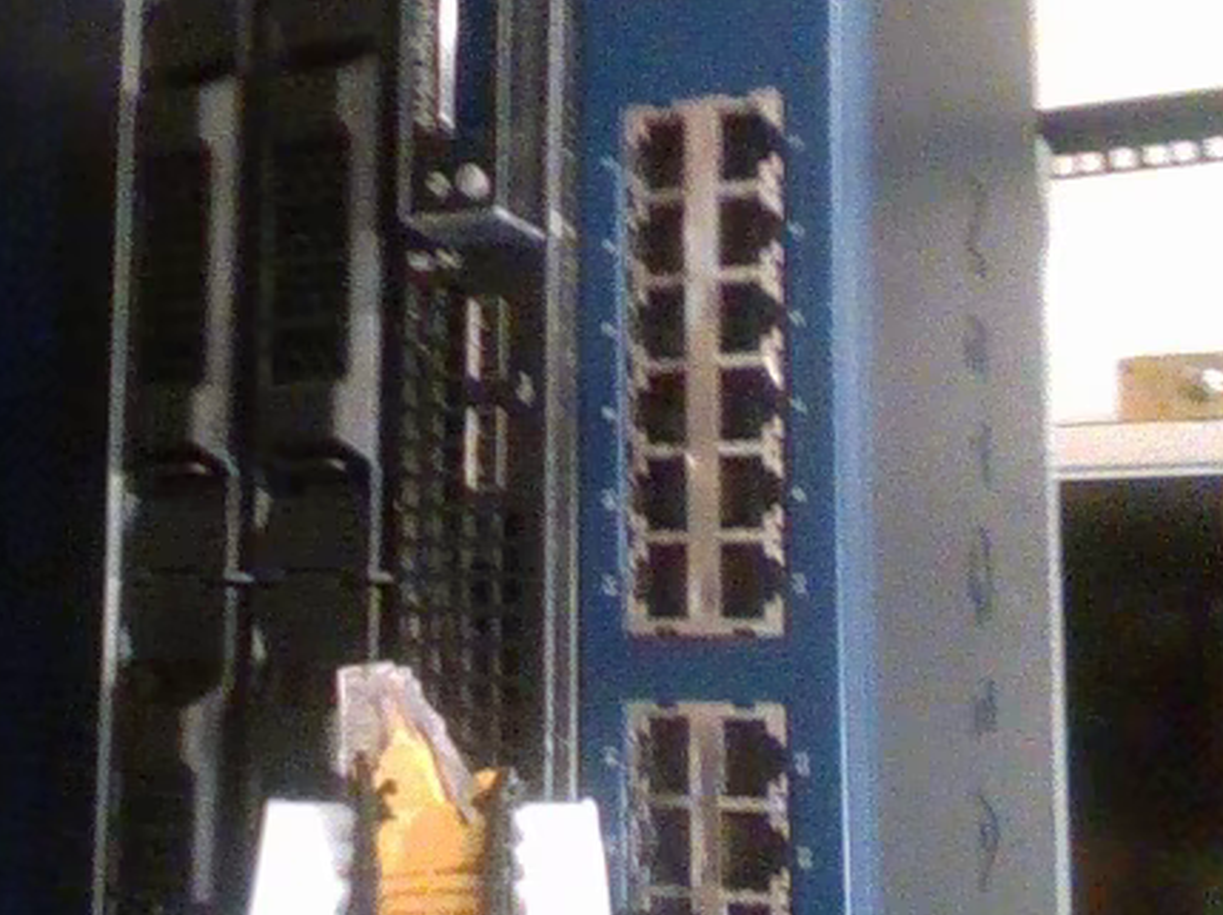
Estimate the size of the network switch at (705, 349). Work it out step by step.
True span ≈ 8.8 cm
Endpoints: (705, 98), (705, 637)
Span in the image = 637 − 98 = 539 px
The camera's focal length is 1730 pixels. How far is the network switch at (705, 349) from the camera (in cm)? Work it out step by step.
Depth = focal length × true span / span in the image = 1730 × 8.8 / 539 = 28.2 cm
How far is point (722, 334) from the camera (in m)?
0.278
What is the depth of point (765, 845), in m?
0.265
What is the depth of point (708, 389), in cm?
27.8
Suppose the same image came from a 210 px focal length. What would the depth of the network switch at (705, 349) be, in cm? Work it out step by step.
Depth = focal length × true span / span in the image = 210 × 8.8 / 539 = 3.4 cm
